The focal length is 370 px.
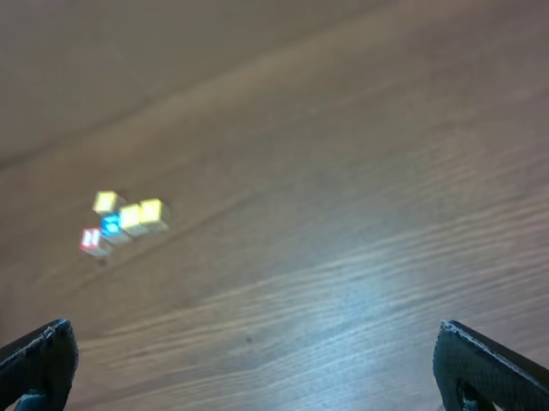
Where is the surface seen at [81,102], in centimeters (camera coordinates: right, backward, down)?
(-32.2, -59.9, -17.3)

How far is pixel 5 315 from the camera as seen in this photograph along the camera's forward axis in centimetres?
52.1

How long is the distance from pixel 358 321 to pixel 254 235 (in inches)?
6.33

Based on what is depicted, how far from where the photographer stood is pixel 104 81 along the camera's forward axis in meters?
0.579

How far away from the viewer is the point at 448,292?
38.9 cm

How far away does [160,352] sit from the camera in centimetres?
43.8

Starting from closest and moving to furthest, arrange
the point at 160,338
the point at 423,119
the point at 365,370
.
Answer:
the point at 365,370 → the point at 160,338 → the point at 423,119

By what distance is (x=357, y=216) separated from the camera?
0.450 m

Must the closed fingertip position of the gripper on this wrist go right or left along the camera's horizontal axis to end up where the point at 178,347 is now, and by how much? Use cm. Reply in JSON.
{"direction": "left", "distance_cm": 10.8}

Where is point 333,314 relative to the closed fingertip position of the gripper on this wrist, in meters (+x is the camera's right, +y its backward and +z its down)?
(0.070, -0.314, 0.085)

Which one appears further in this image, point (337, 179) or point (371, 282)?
point (337, 179)

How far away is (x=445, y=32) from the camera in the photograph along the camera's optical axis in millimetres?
536

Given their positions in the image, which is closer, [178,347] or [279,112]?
[178,347]

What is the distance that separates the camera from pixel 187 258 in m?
0.485

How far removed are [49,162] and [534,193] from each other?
0.726 metres

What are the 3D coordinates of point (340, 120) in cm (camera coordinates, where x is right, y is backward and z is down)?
(9.0, -51.7, -11.7)

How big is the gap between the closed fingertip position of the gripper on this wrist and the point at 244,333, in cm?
34.9

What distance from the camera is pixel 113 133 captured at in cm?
63.0

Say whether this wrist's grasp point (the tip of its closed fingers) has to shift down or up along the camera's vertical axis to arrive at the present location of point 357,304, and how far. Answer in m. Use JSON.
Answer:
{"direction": "down", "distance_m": 0.073}

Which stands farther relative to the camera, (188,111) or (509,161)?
(188,111)

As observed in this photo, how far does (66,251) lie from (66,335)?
527 mm

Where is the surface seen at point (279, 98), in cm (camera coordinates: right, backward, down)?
(0.7, -56.3, -16.2)

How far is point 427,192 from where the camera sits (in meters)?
0.441

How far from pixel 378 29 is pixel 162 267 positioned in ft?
1.561

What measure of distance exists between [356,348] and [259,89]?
400 millimetres

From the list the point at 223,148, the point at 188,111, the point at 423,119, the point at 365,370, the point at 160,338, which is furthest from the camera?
the point at 188,111

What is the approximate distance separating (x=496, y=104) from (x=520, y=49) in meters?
0.093
